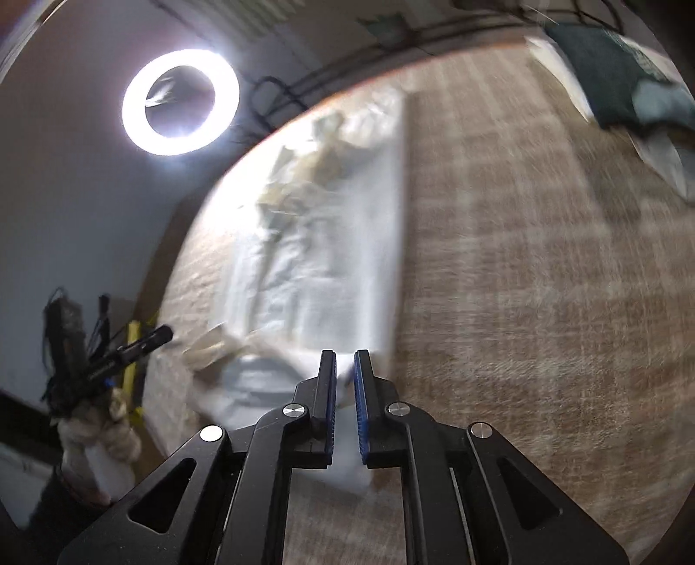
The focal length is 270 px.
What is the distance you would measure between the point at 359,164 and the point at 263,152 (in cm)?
33.2

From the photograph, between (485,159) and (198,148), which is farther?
(198,148)

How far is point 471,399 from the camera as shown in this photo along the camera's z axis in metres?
0.128

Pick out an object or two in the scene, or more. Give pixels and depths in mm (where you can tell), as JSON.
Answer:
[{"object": "garment", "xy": [330, 244], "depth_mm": 238}, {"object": "ring light", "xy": [180, 102]}]

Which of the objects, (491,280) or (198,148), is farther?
(198,148)

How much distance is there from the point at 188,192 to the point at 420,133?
267.6 cm

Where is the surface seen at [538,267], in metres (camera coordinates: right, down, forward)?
(0.118, -0.013, 0.130)

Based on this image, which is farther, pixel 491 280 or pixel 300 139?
pixel 300 139

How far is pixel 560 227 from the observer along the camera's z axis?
0.126 metres

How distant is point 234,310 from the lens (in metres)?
0.297

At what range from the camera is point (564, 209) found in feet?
0.417

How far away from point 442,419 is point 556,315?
88mm

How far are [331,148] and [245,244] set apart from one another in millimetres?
174

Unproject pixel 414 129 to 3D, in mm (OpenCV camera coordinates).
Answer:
(77, -171, 243)

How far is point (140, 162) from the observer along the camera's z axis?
1.712m

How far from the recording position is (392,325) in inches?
6.90

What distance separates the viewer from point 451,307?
0.513 ft

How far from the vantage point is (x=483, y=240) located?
158 mm
